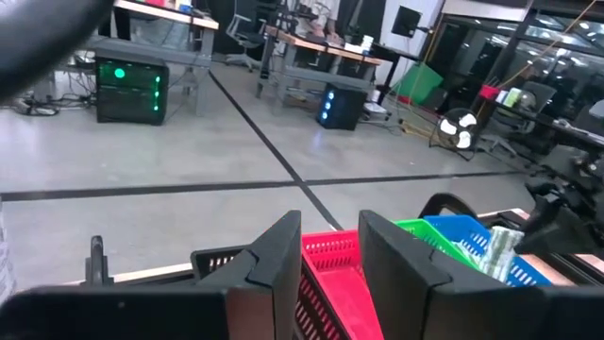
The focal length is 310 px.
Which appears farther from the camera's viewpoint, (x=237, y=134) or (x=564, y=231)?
(x=237, y=134)

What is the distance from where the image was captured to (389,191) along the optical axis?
266.6 cm

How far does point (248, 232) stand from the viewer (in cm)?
170.9

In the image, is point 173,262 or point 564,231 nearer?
point 564,231

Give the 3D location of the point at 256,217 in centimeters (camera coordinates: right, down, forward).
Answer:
(-28.8, 26.9, 184.5)

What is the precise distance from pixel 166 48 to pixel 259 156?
3.950ft

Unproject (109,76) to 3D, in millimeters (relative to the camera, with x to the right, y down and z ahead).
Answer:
(-1428, -710, 2218)

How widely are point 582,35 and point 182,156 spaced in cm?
492.3

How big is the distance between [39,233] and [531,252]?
5.701ft

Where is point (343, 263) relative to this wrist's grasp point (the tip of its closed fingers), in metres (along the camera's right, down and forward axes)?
(0.040, 0.099, 0.286)

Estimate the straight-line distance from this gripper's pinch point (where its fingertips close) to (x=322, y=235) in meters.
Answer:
0.258

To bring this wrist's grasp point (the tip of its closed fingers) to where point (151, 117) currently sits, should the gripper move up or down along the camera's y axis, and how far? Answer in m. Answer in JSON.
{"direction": "up", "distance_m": 0.470}

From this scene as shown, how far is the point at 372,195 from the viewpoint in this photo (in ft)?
8.242

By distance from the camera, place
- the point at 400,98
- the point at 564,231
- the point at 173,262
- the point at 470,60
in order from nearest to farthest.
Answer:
the point at 564,231 → the point at 173,262 → the point at 470,60 → the point at 400,98

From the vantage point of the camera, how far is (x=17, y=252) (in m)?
1.222

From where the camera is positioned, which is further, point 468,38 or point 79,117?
point 468,38

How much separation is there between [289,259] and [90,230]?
66.44 inches

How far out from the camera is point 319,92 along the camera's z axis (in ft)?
12.694

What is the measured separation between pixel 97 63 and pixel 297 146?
170.4cm

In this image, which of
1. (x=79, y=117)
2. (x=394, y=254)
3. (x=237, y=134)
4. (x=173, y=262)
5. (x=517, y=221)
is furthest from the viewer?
(x=237, y=134)

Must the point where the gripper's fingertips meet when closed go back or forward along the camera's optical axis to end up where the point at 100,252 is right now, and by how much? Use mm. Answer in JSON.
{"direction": "forward", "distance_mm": 164}

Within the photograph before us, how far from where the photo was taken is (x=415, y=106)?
19.022ft

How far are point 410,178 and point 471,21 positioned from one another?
11.166ft

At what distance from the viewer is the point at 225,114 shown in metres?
3.173

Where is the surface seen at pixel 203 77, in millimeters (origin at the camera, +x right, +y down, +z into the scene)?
(-973, -919, 2948)

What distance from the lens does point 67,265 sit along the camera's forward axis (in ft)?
4.042

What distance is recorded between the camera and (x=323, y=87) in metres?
3.871
